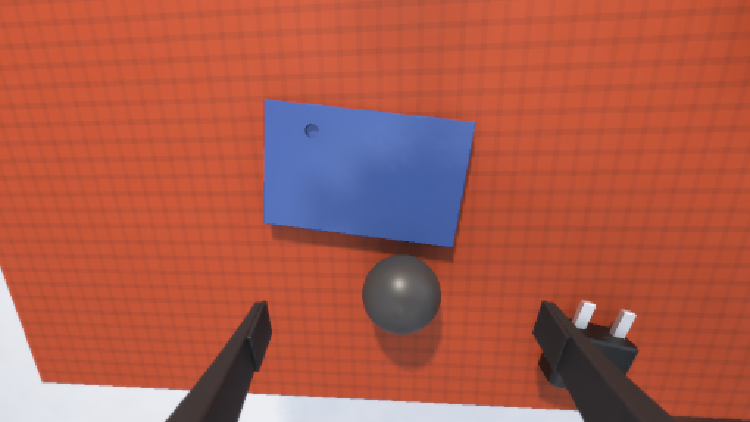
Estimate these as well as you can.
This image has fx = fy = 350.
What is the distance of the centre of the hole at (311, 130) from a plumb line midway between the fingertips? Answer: 7.6cm.
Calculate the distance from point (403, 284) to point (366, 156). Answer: 6.8cm.
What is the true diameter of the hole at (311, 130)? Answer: 0.7cm.
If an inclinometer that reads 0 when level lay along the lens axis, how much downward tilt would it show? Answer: 77°.
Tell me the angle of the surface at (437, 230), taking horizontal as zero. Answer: 0°.
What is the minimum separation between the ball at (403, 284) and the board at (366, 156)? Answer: 0.7cm.
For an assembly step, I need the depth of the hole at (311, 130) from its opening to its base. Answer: 0.3cm.
